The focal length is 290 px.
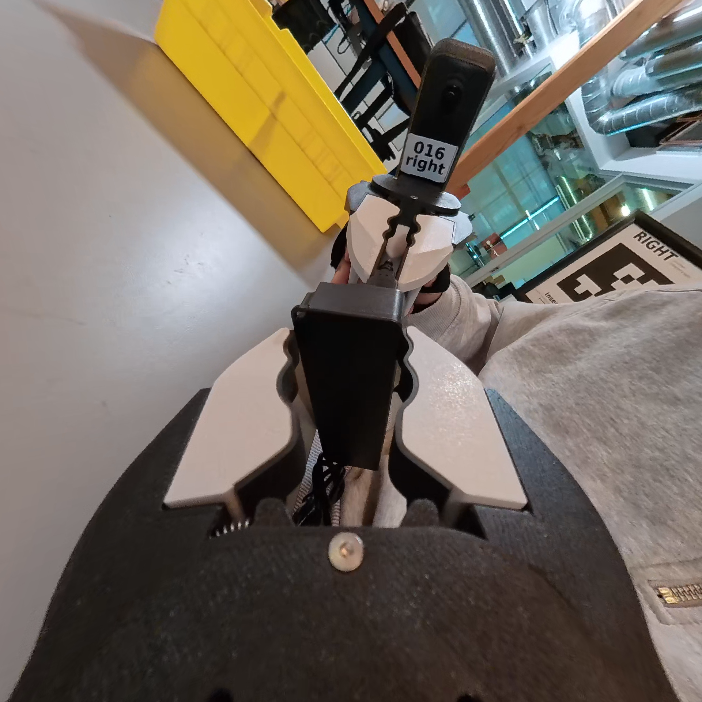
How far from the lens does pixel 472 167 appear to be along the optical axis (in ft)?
8.05

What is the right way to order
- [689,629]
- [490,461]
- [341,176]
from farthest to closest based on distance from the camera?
[341,176] > [689,629] > [490,461]

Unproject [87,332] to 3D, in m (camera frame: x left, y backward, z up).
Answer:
(0.116, -0.130, 0.008)

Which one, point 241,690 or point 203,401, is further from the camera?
point 203,401

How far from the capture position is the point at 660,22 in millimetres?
1975

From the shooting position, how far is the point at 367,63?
1.41m

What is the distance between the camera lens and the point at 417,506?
0.198 feet

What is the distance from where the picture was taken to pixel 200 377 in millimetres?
160

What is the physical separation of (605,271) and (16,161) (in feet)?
3.13

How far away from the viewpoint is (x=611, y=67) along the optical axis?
2.68 m

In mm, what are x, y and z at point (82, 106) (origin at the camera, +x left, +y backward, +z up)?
(179, -196, 163)

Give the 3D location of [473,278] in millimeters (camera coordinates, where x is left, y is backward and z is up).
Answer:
(-1598, -3847, 953)

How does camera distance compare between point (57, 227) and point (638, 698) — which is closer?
point (638, 698)

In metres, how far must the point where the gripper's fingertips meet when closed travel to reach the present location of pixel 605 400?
0.23

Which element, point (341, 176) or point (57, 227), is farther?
point (341, 176)

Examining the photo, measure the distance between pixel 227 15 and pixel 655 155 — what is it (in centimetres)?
431.8

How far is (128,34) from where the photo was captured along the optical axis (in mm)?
292

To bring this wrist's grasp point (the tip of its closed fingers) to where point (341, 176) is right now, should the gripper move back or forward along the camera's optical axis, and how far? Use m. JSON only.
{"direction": "forward", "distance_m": 0.215}

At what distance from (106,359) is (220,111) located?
1.197 feet

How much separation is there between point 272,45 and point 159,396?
36.9cm

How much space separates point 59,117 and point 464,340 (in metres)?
0.39

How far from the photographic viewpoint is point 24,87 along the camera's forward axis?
0.17 m

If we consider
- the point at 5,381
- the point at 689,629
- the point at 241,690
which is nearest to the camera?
the point at 241,690

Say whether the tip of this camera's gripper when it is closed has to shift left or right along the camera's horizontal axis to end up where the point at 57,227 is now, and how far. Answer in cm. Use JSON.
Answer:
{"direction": "left", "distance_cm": 14.2}

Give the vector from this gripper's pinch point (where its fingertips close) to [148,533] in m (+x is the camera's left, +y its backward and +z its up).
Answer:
(0.037, 0.089, -0.043)

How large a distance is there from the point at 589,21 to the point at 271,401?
4460 millimetres

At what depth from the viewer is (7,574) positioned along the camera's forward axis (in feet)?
0.27
